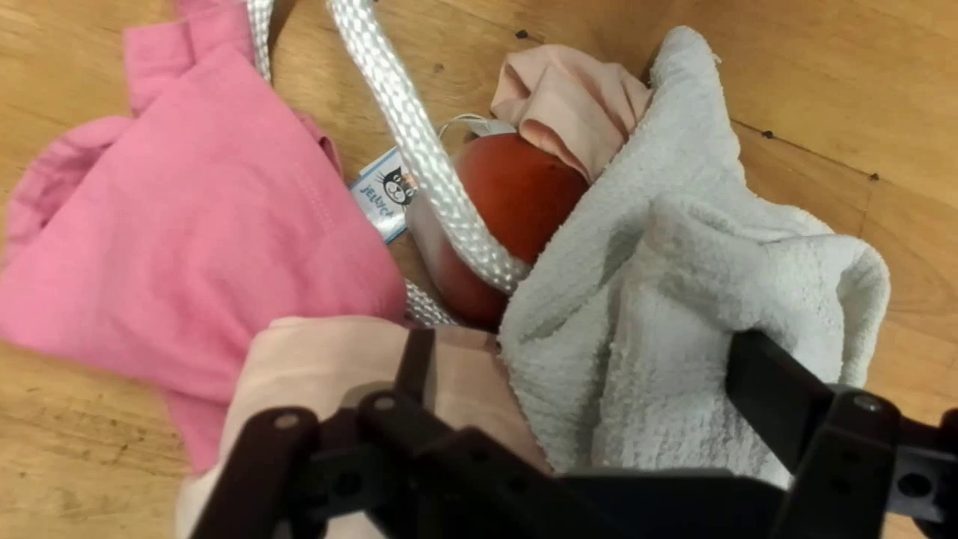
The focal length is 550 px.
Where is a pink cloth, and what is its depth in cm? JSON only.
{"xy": [191, 233], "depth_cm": 20.6}
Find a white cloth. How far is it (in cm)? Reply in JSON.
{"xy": [683, 263], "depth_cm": 14.5}
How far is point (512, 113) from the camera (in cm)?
25.6
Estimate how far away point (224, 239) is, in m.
0.206
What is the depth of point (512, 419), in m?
0.170
